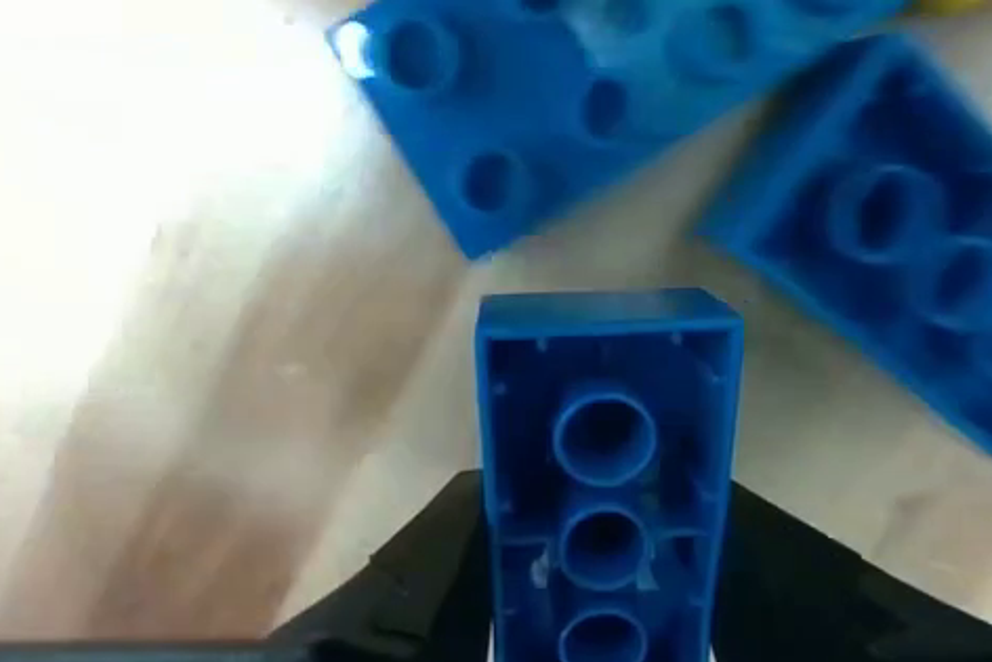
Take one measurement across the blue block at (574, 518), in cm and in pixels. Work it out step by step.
Physical span ≈ 2.9 cm
Endpoints: (487, 520), (725, 515)
Span in pixels = √((725 - 487)² + (520 - 515)²) = 238 px
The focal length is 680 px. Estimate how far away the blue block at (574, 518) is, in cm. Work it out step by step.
Depth = focal length × physical span / span in pixels = 680 × 2.9 / 238 = 8.3 cm
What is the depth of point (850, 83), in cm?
8.3
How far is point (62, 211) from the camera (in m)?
0.096
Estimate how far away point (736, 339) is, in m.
0.077
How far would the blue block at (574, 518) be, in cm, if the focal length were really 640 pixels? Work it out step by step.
Depth = focal length × physical span / span in pixels = 640 × 2.9 / 238 = 7.8 cm
